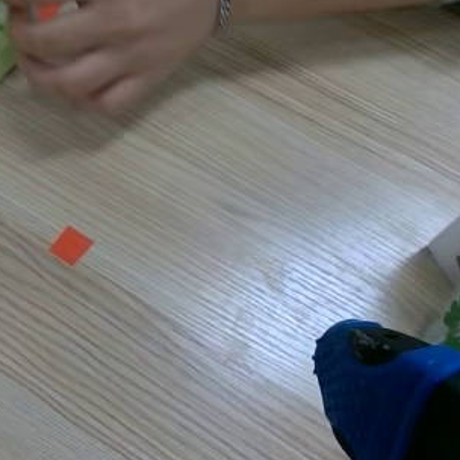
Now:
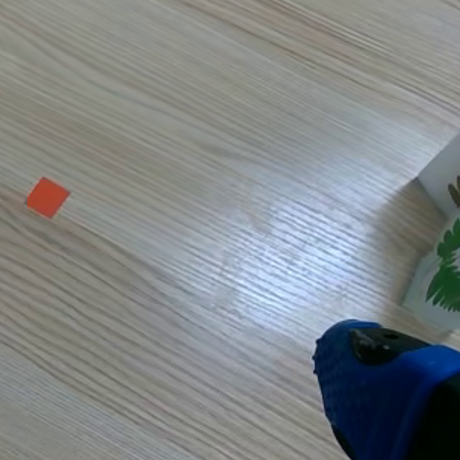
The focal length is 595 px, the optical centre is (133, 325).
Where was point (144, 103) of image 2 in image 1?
[168, 161]
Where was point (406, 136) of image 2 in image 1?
[417, 206]
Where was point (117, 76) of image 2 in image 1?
[144, 134]
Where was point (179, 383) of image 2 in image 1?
[188, 433]
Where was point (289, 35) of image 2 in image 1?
[310, 105]
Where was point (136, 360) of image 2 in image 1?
[148, 408]
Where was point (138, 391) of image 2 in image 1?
[148, 438]
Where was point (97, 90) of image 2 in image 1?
[124, 146]
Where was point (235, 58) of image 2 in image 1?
[257, 123]
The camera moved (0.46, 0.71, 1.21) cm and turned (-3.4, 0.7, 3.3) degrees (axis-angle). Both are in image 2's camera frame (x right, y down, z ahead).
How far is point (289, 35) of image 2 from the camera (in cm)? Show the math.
Same point in image 1: (310, 105)
Lens distortion: small
Corrected for the turn = (310, 105) rotated by (3.4, -0.7, -3.3) degrees = (292, 55)
Shift in y = 55 − 35 = 20 px
Pixels from centre = 55 − 325 = -270 px
Depth = (focal length × move down − pixels from centre × move ahead) ÷ shift = (595 × 0.71 − (-270) × 1.21) ÷ 20 = (422.45 − (-326.7)) ÷ 20 = 749.15 ÷ 20 = 37.5 cm
